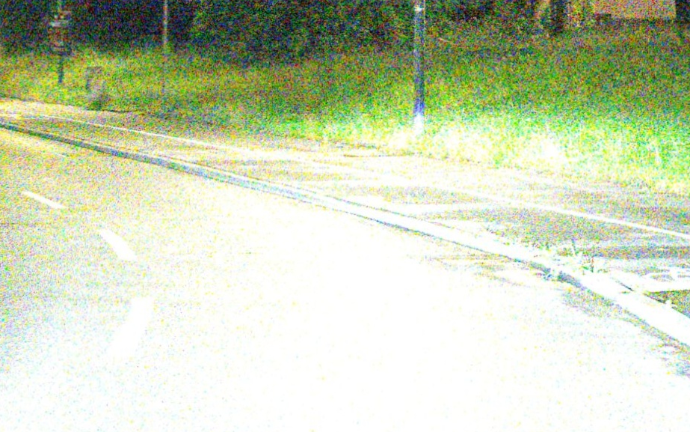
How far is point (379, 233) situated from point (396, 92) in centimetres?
2037

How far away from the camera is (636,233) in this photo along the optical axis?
1969 centimetres

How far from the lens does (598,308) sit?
1519cm

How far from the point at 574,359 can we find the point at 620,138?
17.0 metres

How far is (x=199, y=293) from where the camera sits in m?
15.2

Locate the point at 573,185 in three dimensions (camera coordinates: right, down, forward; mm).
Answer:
(2277, -300, 25473)

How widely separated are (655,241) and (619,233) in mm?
918

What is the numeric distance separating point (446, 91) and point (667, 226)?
60.2 ft

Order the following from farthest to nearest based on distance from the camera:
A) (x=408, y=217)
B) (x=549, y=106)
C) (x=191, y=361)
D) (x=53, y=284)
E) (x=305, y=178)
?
(x=549, y=106) > (x=305, y=178) > (x=408, y=217) > (x=53, y=284) > (x=191, y=361)

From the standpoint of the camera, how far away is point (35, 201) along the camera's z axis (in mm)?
23142

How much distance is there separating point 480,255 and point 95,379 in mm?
7562

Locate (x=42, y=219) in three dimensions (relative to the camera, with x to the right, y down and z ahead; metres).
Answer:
(-2.47, 0.03, 21.07)

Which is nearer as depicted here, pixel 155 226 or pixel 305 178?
pixel 155 226

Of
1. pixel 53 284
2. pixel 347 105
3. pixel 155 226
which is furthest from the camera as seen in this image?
pixel 347 105

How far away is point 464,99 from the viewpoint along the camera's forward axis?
122 ft

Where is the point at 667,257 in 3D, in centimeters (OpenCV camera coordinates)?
(222, 28, 1763)

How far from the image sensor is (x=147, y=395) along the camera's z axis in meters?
11.0

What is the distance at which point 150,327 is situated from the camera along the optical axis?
533 inches

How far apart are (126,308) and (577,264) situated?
4.80m

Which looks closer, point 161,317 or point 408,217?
point 161,317

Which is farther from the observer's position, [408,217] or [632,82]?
[632,82]

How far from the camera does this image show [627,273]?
54.4 ft

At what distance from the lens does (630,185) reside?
83.8ft
